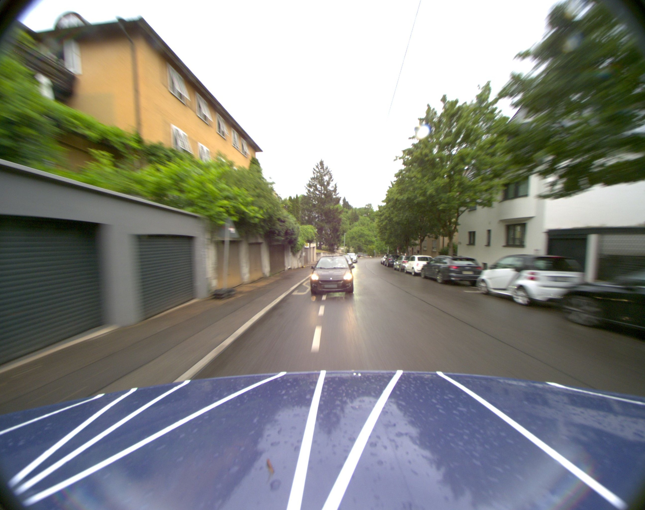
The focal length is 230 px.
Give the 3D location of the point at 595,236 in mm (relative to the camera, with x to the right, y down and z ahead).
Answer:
(12159, -940, 10129)

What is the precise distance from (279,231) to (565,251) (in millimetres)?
15230

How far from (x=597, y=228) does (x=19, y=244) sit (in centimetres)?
1859

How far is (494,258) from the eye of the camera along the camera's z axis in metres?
16.7

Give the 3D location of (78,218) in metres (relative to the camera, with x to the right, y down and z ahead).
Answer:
(-4.14, -0.66, 3.82)

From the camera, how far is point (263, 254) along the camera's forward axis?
13.7m

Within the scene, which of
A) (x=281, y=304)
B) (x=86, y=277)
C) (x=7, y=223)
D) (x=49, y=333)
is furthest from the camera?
(x=281, y=304)

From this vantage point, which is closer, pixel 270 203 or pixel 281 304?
pixel 281 304

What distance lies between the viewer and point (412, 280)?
44.0 ft

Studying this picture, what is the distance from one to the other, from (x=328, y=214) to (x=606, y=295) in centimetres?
4678

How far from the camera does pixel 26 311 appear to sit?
335 centimetres

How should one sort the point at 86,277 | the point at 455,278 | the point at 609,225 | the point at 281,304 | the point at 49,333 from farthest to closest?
the point at 609,225, the point at 455,278, the point at 281,304, the point at 86,277, the point at 49,333

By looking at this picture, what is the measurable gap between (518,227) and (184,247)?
18.8 m

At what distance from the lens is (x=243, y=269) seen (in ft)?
35.3

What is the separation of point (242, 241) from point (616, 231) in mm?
16753

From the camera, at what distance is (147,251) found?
5.41 metres

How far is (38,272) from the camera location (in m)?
3.47

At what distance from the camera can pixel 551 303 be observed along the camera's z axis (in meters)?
6.33

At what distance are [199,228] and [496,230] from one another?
749 inches

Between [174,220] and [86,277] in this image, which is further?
[174,220]

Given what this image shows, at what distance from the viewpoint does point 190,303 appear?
278 inches

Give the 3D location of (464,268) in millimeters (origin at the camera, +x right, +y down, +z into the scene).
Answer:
(6614, 500, 10605)
